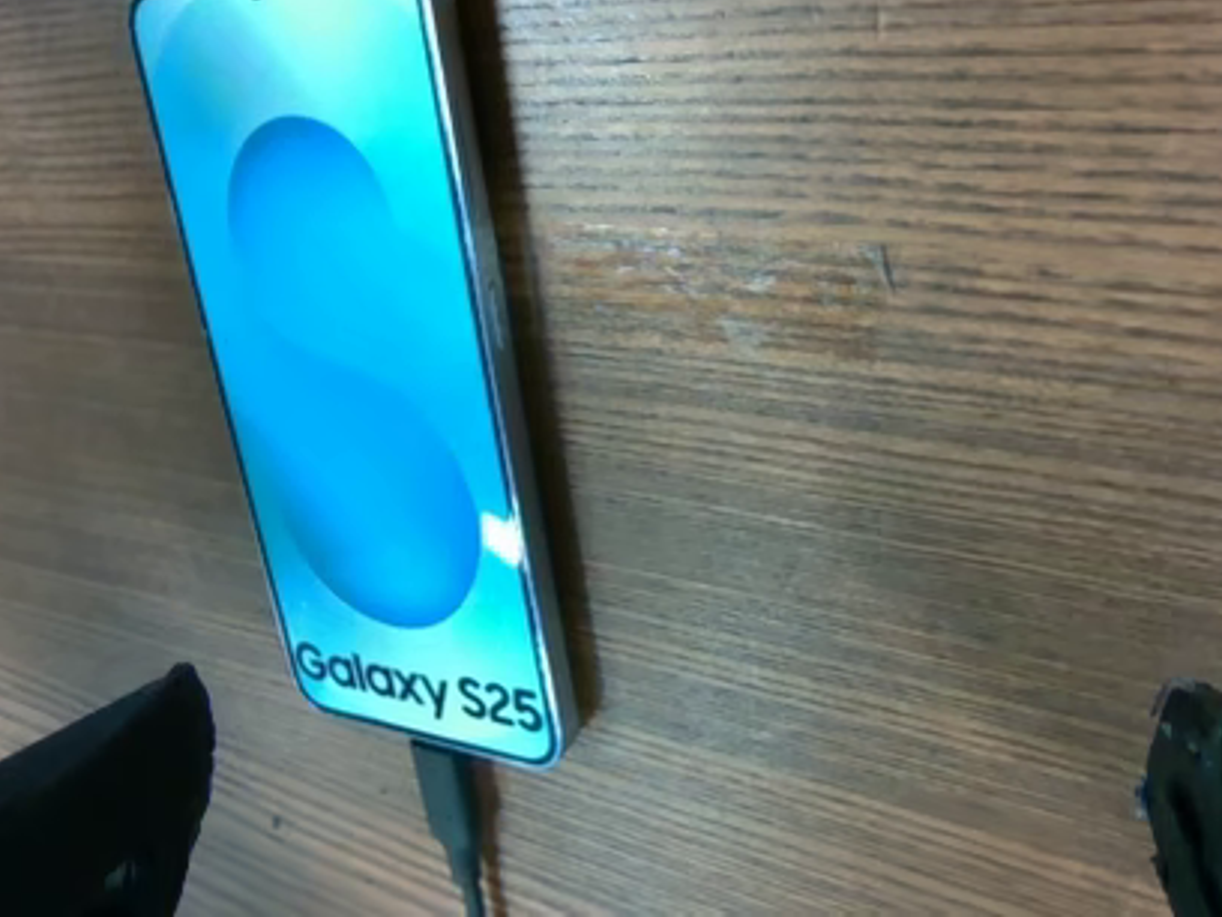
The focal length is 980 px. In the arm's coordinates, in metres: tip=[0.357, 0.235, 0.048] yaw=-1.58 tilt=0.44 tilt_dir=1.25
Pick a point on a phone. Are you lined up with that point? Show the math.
Phone: at (360, 331)
Where the gripper would land: (842, 503)
Error right in the image: about -0.082 m
Error up in the image: about 0.020 m
Image right, in the arm's axes = (cos(yaw), sin(yaw)) = (cos(-1.58), sin(-1.58)) = (-0.009, -1.000)
Image up, in the arm's axes = (-sin(yaw), cos(yaw)) = (1.000, -0.009)
Move = error right * image right + error up * image up = -0.082 * (-0.009, -1.000) + 0.020 * (1.000, -0.009) = (0.021, 0.082) m
Target = tip + move = (0.357, 0.235) + (0.021, 0.082) = (0.378, 0.317) m
Distance to move = sqrt(0.021^2 + 0.082^2) = 0.085 m
Lined up (within 0.02 m)? 0.085 >= 0.02, so no
